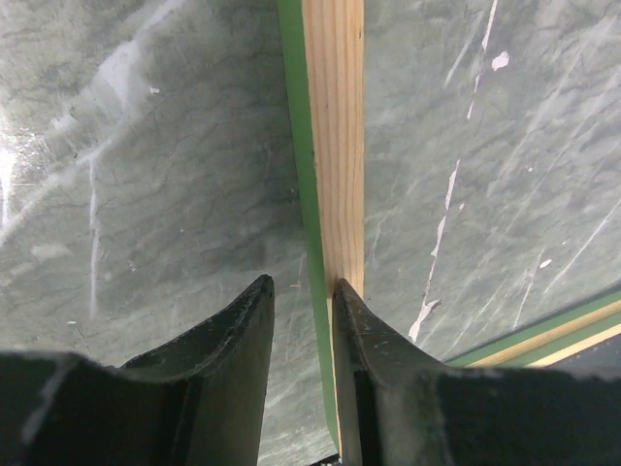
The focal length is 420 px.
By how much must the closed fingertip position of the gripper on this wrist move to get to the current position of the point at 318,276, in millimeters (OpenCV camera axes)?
(6, -2, 10)

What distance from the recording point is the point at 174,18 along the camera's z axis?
101 millimetres

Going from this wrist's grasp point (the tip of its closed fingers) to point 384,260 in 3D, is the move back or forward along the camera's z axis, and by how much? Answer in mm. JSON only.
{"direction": "forward", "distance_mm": 34}

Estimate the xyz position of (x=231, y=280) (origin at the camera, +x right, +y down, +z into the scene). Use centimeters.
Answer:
(-2.9, 1.7, 15.7)

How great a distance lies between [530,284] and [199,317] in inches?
7.72

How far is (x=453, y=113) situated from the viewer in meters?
0.149

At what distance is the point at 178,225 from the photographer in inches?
5.30

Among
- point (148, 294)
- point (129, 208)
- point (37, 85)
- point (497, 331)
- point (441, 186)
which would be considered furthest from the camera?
point (497, 331)

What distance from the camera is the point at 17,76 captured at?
9.6cm

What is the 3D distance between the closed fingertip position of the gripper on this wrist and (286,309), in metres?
0.033

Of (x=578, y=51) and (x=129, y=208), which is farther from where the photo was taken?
(x=578, y=51)

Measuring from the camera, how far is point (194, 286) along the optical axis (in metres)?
0.152

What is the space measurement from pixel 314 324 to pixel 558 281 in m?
0.169

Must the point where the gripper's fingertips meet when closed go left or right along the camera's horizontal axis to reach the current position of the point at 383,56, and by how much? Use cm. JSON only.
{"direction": "right", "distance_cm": 2.5}

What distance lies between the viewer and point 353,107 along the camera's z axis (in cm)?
12.3

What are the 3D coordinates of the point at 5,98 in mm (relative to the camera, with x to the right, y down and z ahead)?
(-71, -31, 98)

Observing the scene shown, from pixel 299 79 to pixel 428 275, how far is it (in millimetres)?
123

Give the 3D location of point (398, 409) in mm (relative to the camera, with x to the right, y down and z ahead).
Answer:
(9, 18, 43)

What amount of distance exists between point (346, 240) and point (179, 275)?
59 millimetres

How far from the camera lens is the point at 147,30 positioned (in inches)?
3.95

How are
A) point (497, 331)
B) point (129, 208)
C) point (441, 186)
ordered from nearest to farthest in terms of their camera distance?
point (129, 208) < point (441, 186) < point (497, 331)

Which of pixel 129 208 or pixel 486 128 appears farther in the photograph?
pixel 486 128

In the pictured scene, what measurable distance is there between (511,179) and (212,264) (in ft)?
0.438

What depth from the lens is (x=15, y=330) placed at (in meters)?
0.135

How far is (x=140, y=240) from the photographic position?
13.3 cm

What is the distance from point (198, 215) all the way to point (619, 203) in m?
0.234
